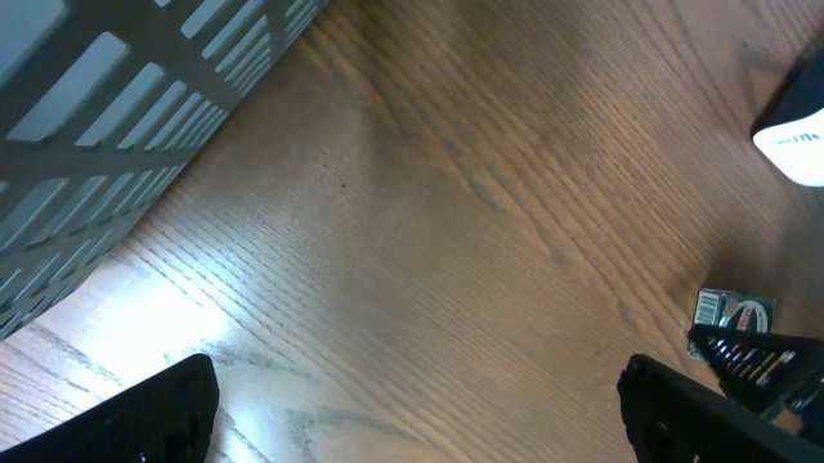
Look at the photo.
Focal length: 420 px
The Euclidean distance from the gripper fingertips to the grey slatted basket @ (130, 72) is 0.108 m.
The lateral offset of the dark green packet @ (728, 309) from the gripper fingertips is 0.279 m right.
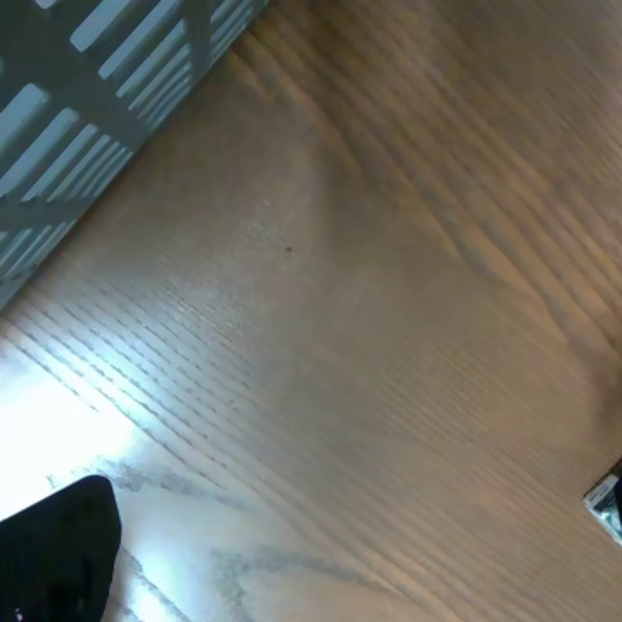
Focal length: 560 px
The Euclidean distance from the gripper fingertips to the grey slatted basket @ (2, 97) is 0.109 m.
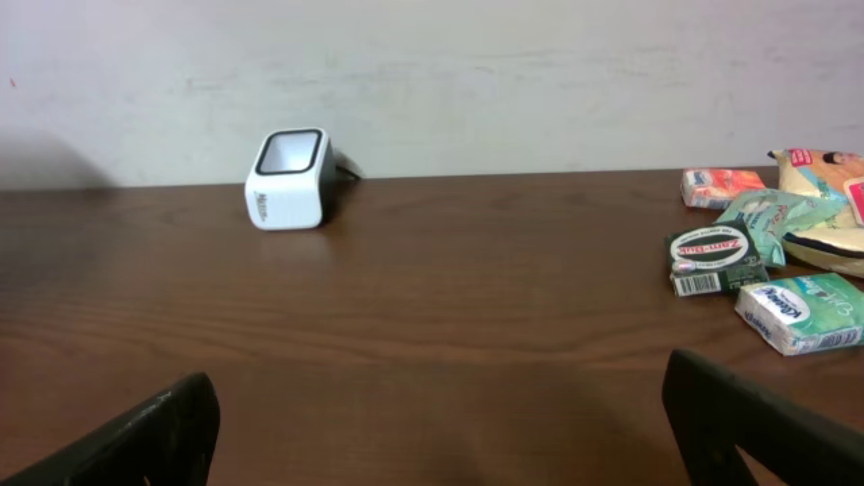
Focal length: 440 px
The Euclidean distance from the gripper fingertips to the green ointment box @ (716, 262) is 0.344 m.
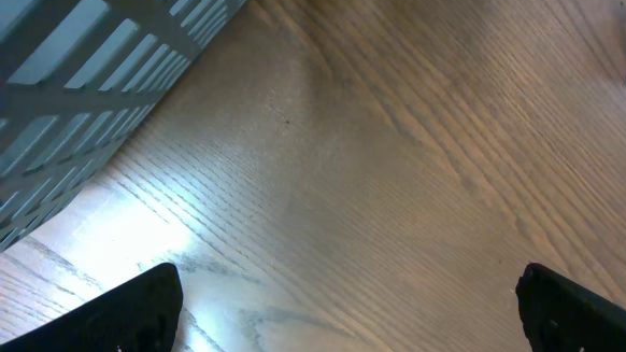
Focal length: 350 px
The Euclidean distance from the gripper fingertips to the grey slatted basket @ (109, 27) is 0.108 m.
